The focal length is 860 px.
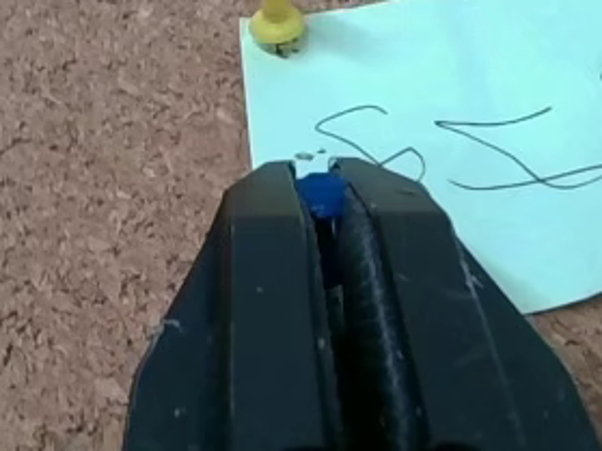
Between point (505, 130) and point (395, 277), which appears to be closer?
point (395, 277)

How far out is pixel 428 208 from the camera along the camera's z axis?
0.086m

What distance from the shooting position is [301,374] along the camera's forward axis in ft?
0.212

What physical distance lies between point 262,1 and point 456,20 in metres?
0.029

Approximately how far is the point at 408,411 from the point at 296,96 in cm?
6.2

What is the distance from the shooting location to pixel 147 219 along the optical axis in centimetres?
10.9

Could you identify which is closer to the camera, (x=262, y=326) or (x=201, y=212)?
(x=262, y=326)

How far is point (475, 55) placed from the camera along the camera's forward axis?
119mm

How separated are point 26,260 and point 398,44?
0.194 ft

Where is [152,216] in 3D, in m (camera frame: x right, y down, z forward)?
(-0.019, -0.001, 0.109)

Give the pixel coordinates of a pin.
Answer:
[313, 195]

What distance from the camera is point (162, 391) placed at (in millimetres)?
66

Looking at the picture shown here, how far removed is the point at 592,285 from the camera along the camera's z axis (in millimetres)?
101

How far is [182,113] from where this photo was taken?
117 mm

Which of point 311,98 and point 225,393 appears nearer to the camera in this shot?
point 225,393

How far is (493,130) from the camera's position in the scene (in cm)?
11.3

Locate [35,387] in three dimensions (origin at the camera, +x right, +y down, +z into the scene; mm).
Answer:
(-31, 19, 98)

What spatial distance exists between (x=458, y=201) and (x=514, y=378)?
43mm
